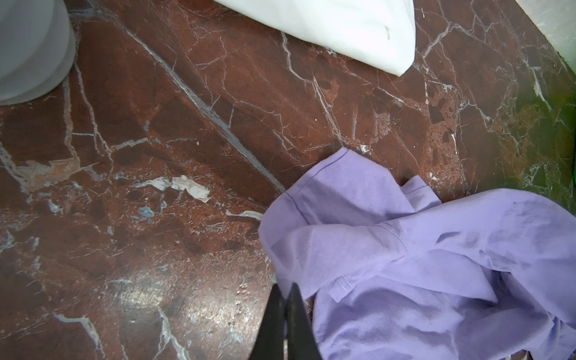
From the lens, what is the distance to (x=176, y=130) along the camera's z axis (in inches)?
6.69

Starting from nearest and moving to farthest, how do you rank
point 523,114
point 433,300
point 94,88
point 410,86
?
1. point 94,88
2. point 433,300
3. point 410,86
4. point 523,114

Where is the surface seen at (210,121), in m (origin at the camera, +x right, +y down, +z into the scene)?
(-0.068, -0.048, 0.179)

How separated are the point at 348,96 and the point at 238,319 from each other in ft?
0.78

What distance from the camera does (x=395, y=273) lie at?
0.22m

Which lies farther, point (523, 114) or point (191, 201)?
point (523, 114)

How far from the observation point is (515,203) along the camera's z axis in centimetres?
28.3

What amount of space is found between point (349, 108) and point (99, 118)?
227 mm

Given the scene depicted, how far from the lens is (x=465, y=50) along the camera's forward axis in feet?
0.99

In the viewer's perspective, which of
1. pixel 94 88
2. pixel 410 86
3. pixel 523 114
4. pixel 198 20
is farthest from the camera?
pixel 523 114

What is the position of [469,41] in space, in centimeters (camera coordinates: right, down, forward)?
(26.9, -19.1, 30.5)

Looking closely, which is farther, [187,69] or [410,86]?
[410,86]

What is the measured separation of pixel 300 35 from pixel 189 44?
0.10 m

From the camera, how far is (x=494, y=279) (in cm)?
27.6

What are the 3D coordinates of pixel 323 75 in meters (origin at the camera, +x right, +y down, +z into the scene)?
(0.038, -0.105, 0.219)

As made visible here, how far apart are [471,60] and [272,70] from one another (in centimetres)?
31.2

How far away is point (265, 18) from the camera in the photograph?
186mm

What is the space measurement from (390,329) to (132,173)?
0.876 feet

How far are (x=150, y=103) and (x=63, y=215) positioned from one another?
0.318 feet

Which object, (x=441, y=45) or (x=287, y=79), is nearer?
(x=287, y=79)

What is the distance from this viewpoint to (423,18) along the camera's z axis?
0.27 m

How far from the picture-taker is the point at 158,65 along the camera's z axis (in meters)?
0.17

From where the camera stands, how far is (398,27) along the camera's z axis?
22.6 centimetres
